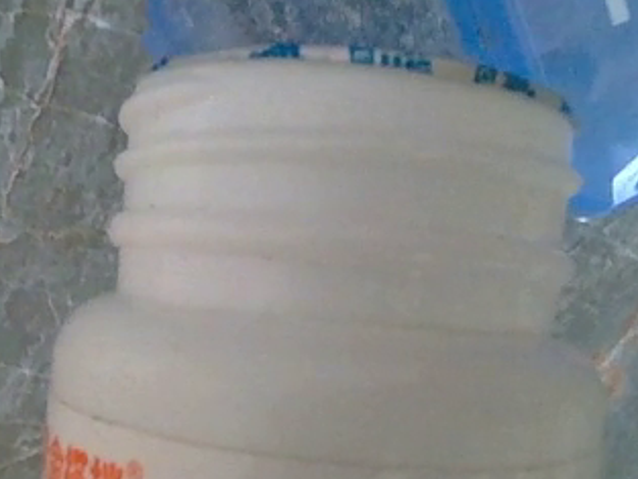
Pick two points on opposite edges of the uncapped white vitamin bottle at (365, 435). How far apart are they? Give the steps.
Physical span ≈ 4.5 cm
Edges: (47, 416), (601, 450)
Span in pixels = √((601 − 47)² + (450 − 416)²) = 555 px
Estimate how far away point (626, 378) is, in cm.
11.4
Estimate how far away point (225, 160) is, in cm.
6.0
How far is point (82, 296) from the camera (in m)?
0.119
